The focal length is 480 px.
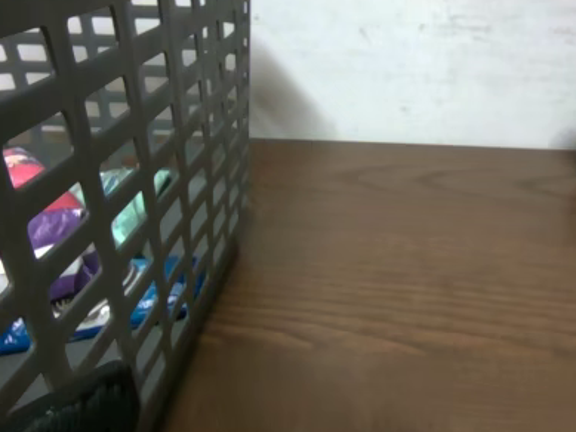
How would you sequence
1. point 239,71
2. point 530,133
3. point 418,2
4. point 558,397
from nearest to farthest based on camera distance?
1. point 558,397
2. point 239,71
3. point 418,2
4. point 530,133

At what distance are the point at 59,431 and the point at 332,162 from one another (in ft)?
1.61

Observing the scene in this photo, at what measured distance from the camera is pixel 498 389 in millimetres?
276

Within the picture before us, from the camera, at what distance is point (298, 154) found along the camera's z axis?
575mm

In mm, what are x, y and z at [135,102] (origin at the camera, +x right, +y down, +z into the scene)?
(-57, -43, 194)

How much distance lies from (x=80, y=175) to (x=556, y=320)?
31.2cm

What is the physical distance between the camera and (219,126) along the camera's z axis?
1.011 ft

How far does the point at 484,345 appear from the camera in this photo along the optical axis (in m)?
0.31

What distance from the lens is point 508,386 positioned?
0.28 metres

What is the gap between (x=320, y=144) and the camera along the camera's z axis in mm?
595

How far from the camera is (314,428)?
0.27 meters

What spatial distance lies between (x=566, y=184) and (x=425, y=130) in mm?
173

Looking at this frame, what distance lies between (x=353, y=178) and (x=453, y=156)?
0.438 feet

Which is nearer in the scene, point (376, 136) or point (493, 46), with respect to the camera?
point (493, 46)

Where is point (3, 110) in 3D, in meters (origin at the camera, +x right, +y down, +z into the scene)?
(-0.069, -0.026, 0.130)

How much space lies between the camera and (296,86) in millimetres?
567

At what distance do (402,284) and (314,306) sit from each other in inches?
2.80

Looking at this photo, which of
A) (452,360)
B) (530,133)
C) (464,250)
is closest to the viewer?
(452,360)

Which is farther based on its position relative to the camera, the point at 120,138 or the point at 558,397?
the point at 558,397

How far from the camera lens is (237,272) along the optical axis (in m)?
0.39

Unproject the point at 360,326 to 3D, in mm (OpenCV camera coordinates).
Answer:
(51, 78, 334)

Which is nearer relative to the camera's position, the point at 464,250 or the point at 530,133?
the point at 464,250

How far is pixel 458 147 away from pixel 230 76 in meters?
0.36
